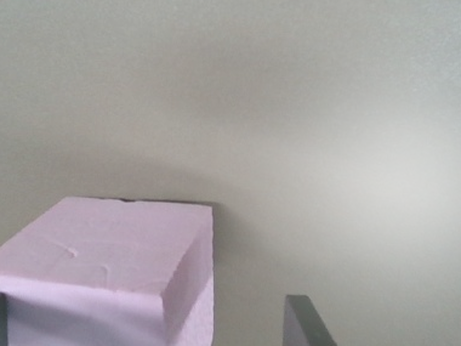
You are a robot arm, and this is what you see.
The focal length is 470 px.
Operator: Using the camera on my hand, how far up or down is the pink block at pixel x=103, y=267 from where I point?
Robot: up by 2.5cm
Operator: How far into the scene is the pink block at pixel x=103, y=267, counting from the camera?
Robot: ~14.4cm
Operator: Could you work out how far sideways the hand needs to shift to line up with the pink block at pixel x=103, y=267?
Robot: left by 1.2cm
